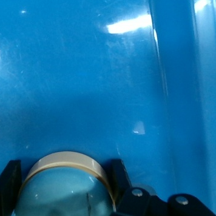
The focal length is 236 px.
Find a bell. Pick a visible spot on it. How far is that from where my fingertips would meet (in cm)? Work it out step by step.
Where the fingertips would meet: at (65, 169), depth ≈ 16.4 cm
Bell: at (67, 186), depth ≈ 12.5 cm
Ahead = object depth - fingertip depth = 12.5 - 16.4 = -3.9 cm
Right of the fingertips ≈ 0.4 cm
Down from the fingertips ≈ -0.5 cm
Straight-line distance = sqrt(ahead^2 + right^2 + down^2) = sqrt((-3.9)^2 + 0.4^2 + (-0.5)^2) = 4.0 cm
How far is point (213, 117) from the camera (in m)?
0.118
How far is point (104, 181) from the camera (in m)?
0.133
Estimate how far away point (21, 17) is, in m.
0.146
